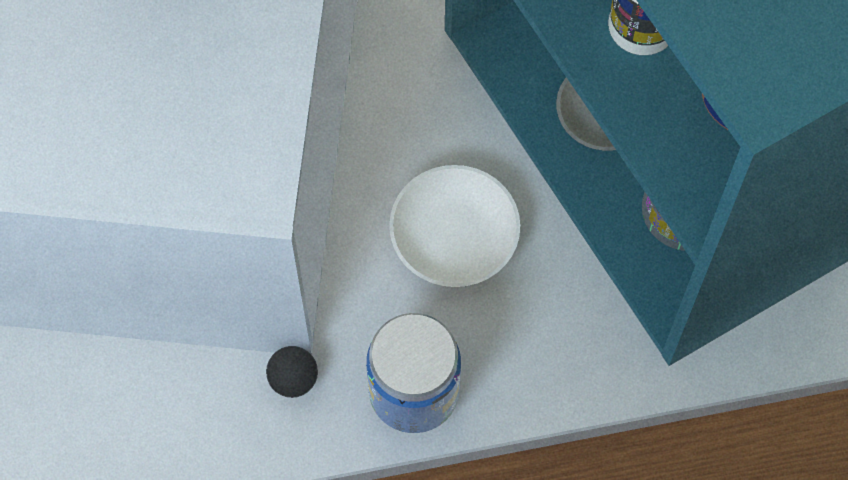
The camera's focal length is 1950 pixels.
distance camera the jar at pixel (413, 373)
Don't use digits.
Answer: One hundred forty-two centimetres
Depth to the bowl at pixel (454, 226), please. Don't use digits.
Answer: One hundred fifty-six centimetres
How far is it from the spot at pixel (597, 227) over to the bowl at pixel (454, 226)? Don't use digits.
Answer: Eleven centimetres
